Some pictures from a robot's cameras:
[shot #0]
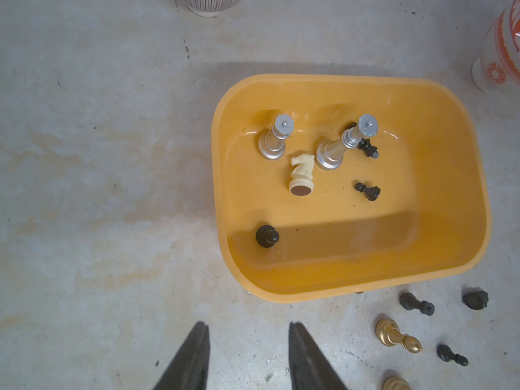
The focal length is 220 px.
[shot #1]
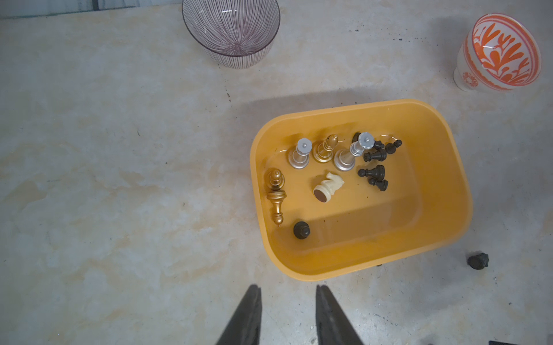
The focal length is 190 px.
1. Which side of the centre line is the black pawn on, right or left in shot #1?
right
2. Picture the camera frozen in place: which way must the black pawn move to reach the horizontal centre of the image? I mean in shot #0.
left
